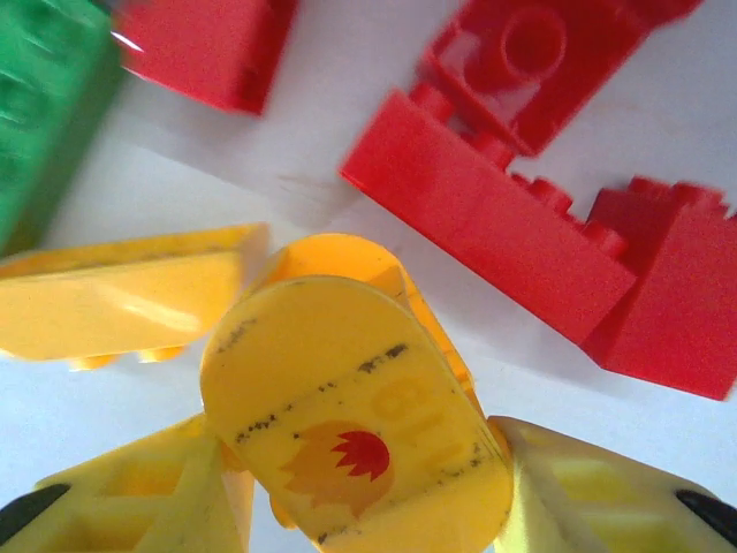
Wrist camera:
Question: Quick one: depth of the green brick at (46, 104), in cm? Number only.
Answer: 9.3

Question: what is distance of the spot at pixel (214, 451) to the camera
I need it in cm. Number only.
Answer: 7.4

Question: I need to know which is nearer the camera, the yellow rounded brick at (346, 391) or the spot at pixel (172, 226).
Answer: yellow rounded brick at (346, 391)

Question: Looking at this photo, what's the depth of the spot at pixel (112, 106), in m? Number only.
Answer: 0.108

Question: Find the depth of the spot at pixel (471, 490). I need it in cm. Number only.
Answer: 7.3

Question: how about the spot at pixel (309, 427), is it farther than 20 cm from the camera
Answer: No

